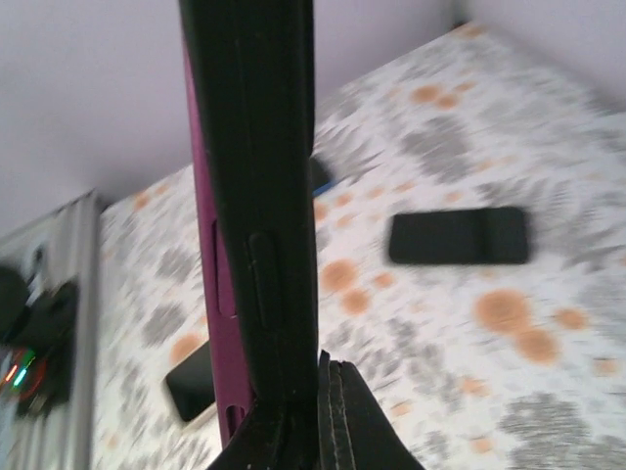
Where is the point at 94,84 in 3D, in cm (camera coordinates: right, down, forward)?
(-34.1, -23.4, 64.6)

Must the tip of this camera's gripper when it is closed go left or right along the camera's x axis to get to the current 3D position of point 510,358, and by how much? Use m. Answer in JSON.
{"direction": "right", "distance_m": 0.170}

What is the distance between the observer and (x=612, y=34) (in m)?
0.47

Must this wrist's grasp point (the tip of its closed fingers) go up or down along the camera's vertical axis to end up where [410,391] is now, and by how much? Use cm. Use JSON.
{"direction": "down", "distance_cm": 10.5}

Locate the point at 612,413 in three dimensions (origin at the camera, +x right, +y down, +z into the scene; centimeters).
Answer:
(22.6, 13.5, 31.6)

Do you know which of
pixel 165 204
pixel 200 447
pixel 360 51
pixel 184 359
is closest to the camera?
pixel 200 447

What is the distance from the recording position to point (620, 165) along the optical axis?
44.5 centimetres

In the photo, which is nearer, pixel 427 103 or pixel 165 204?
pixel 427 103

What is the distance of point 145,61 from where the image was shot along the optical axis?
0.65 meters

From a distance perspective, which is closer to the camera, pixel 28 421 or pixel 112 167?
pixel 28 421

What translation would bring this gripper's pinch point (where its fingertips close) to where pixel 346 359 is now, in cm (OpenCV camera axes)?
(3.3, 8.8, 31.7)

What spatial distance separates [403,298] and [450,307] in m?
0.05

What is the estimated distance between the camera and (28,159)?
2.268ft

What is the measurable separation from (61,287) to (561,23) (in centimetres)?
78.0

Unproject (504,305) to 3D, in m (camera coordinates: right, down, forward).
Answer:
(0.179, 0.066, 0.395)

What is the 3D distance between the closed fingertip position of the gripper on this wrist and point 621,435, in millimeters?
329

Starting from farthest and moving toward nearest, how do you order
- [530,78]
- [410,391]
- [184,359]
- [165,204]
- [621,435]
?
1. [165,204]
2. [530,78]
3. [184,359]
4. [410,391]
5. [621,435]

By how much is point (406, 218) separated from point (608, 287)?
0.666ft

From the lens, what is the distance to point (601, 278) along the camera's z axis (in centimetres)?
38.1

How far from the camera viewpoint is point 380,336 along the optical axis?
0.42m

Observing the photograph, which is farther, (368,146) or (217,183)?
(368,146)

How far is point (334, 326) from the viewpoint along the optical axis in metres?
0.44

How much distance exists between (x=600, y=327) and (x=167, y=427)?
1.375ft

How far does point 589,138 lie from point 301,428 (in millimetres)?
537

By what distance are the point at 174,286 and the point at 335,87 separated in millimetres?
466

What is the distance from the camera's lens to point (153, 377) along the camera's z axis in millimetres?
476

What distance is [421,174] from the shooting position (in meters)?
0.53
